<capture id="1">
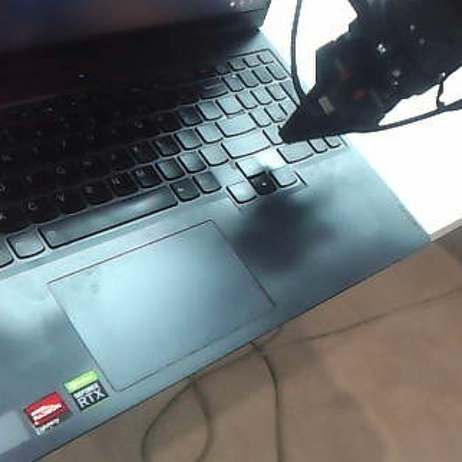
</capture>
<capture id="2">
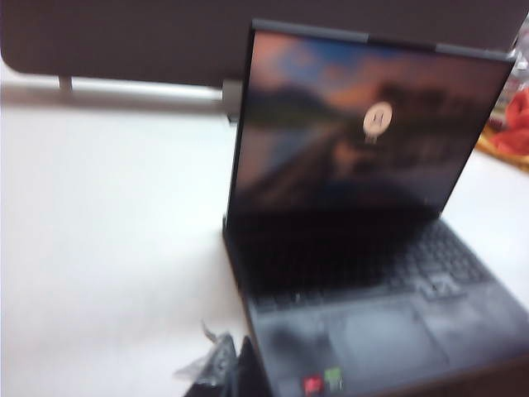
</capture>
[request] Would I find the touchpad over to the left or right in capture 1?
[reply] left
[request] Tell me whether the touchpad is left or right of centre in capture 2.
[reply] right
